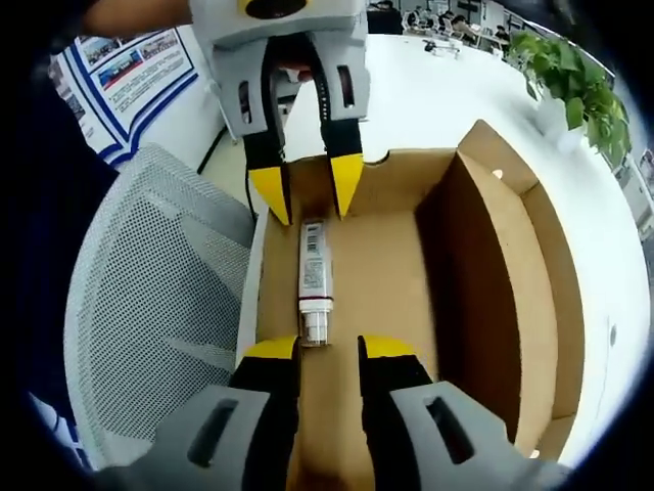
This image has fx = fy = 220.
1. width of the bottle? A rough figure will do.
Around 3 cm
2. So how far away from us is the box in this picture? A rough figure will do.
Around 17 cm
3. what depth is the bottle at
A rough figure will do.
Around 18 cm
